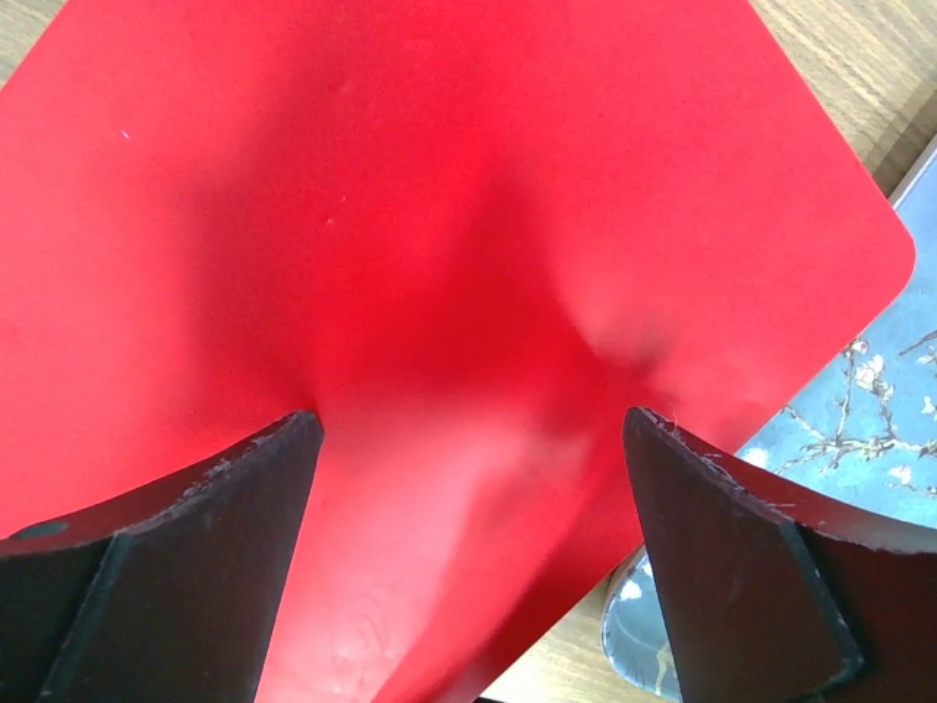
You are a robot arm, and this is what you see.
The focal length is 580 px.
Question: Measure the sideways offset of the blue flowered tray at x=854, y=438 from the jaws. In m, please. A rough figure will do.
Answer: The horizontal offset in the image from the tool tip to the blue flowered tray is 0.17 meters to the right.

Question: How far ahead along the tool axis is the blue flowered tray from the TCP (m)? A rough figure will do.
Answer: Ignoring sideways offset, the blue flowered tray is ahead of the fingertips along the gripper's pointing direction by 0.05 meters.

